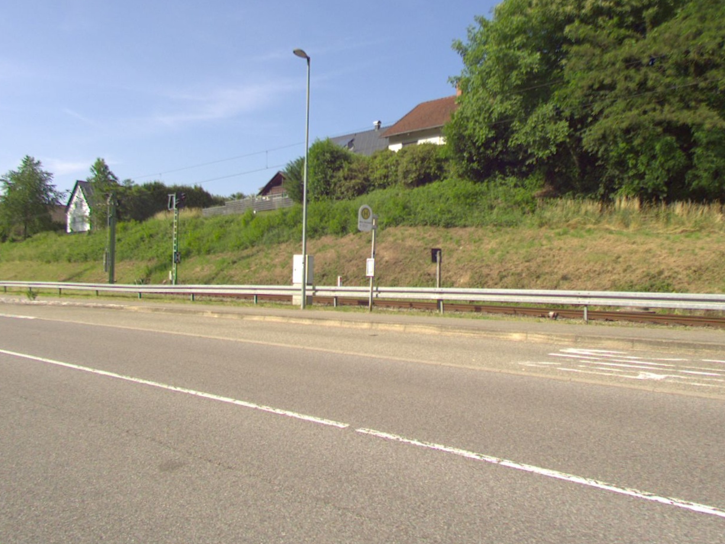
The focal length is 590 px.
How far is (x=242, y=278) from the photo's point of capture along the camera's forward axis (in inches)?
1529

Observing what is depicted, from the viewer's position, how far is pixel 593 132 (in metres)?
29.3

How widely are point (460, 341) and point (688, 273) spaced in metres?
12.7

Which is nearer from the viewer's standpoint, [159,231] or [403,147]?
[403,147]

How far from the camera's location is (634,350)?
10468 millimetres

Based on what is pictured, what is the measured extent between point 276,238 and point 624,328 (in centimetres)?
3172

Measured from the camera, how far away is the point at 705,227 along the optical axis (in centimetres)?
2306

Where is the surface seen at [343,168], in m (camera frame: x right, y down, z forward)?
(-1.34, -7.25, 42.23)

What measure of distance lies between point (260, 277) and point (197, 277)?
828cm

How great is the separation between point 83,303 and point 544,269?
68.8 feet

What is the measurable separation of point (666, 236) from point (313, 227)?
2176 centimetres

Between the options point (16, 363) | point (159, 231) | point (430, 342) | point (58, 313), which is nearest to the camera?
point (16, 363)

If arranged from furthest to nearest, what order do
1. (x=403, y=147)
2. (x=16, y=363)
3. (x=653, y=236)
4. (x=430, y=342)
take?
(x=403, y=147), (x=653, y=236), (x=430, y=342), (x=16, y=363)

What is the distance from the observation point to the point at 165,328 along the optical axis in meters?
15.4

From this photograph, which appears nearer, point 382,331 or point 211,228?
point 382,331

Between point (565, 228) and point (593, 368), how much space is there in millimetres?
19296

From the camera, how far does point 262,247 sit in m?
42.6

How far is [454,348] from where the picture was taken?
10997 mm

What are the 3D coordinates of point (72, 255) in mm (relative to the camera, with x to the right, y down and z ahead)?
(-34091, -1931, 68924)

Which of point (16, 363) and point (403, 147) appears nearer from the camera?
point (16, 363)

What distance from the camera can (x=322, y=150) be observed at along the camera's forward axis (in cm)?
4302

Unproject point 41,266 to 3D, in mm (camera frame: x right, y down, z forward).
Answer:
(-40646, -659, 74093)

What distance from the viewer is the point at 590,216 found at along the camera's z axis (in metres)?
26.3
